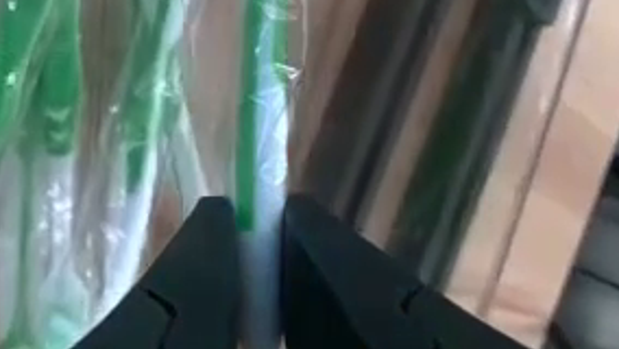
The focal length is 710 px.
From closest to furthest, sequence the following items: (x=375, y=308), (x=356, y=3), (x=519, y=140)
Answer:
(x=375, y=308) → (x=356, y=3) → (x=519, y=140)

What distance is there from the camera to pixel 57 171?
0.161 meters

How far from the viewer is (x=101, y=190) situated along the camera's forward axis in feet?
0.540

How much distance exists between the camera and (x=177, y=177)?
167 mm

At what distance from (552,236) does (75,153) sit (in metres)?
0.234

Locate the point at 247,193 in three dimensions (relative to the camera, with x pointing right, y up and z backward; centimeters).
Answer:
(-0.9, -0.3, -10.3)

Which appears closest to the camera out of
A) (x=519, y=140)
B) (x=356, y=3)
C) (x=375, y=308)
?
(x=375, y=308)

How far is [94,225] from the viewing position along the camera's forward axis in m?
0.165

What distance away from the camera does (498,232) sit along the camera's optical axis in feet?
0.984

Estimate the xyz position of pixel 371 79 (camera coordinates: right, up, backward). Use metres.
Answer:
(0.020, 0.033, -0.246)

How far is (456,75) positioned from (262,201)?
6.80 inches

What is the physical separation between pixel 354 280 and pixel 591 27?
0.259 meters

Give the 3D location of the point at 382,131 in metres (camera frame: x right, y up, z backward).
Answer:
(0.024, 0.015, -0.246)

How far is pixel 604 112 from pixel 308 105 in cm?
16.0

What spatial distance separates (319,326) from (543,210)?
26.0 centimetres

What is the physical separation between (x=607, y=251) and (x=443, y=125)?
4.663ft

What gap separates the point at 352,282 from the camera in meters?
0.078

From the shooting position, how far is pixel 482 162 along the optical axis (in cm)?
27.8

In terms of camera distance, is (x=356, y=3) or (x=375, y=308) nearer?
(x=375, y=308)

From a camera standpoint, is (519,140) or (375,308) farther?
(519,140)

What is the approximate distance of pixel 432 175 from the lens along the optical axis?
0.870 feet

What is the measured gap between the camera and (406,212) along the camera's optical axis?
0.263 m
